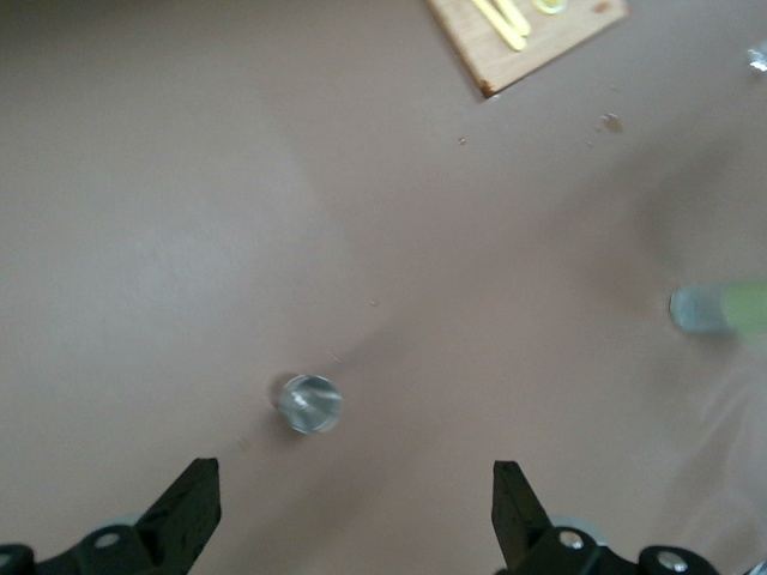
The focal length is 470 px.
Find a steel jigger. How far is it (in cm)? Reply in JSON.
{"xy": [309, 404], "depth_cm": 50.6}
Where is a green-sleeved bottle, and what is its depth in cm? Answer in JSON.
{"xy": [725, 307], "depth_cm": 65.1}
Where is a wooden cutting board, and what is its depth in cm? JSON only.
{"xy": [563, 29], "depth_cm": 67.5}
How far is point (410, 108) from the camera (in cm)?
58.7
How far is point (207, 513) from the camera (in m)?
0.143
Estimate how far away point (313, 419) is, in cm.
49.9
